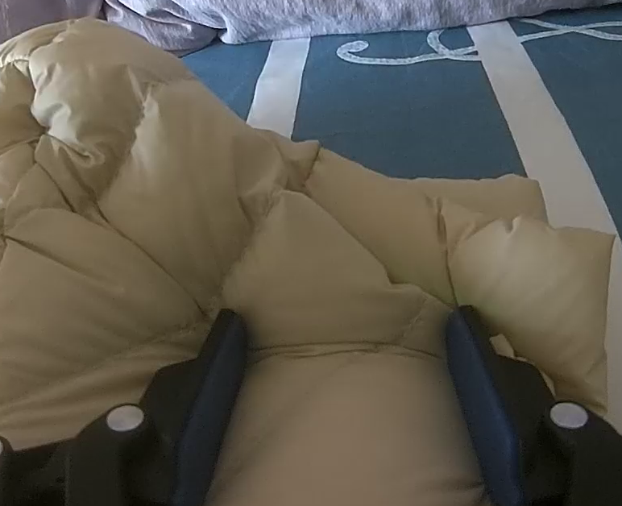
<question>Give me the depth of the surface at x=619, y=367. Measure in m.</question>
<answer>approx. 0.123 m</answer>
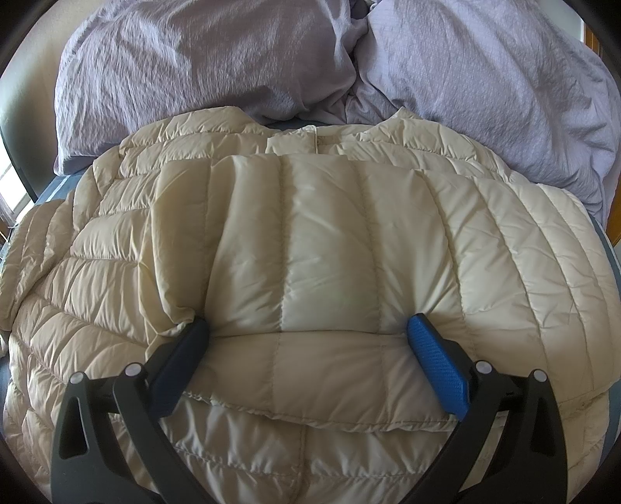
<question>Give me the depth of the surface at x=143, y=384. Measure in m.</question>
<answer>approx. 0.057 m</answer>
